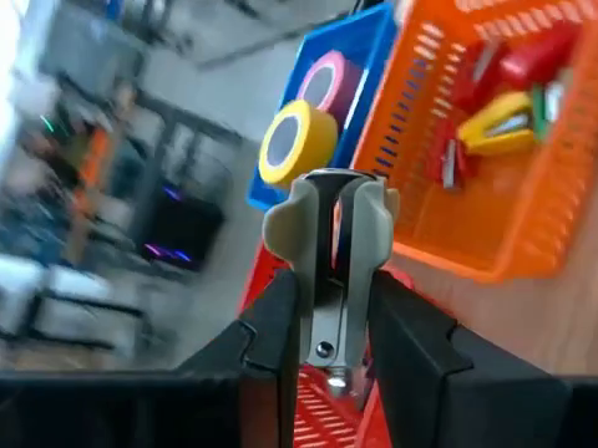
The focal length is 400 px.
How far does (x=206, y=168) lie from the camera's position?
3.186 metres

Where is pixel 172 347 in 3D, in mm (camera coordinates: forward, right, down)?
(2989, -944, 925)

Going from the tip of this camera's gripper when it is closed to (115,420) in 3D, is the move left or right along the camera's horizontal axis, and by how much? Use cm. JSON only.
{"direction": "left", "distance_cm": 2.6}

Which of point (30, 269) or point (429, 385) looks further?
point (30, 269)

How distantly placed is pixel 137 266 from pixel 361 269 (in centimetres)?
334.1

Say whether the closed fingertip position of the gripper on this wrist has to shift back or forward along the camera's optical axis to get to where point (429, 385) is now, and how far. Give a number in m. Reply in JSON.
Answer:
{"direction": "back", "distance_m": 0.044}

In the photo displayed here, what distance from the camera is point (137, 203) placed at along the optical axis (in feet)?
9.060

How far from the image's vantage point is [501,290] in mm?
202

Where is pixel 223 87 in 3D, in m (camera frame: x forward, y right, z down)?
(3.774, -0.705, -1.275)

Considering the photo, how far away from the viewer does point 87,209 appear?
2987 millimetres

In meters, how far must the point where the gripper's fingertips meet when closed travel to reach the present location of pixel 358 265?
0.015

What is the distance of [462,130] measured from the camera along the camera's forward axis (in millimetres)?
225

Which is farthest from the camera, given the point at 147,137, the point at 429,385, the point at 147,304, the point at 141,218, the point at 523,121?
the point at 147,304

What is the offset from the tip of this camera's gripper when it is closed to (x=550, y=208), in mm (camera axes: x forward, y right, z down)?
(54, 92, -26)

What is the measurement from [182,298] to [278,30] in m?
2.183

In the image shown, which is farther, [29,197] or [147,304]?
[147,304]

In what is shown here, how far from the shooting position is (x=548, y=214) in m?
0.164

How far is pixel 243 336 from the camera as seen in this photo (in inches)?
2.73

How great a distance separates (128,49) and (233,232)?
1669mm

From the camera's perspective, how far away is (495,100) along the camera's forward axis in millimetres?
227

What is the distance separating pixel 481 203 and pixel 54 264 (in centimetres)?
334.9

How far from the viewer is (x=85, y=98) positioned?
289.8 centimetres

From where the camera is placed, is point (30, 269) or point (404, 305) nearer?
point (404, 305)

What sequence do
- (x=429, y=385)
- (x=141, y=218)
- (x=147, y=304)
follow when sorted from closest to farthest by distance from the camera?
1. (x=429, y=385)
2. (x=141, y=218)
3. (x=147, y=304)

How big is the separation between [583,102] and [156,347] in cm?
347.0

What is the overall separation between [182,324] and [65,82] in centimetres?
190.3

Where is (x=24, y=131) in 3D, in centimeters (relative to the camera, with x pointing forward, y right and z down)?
(277.5, -191.1, -64.5)
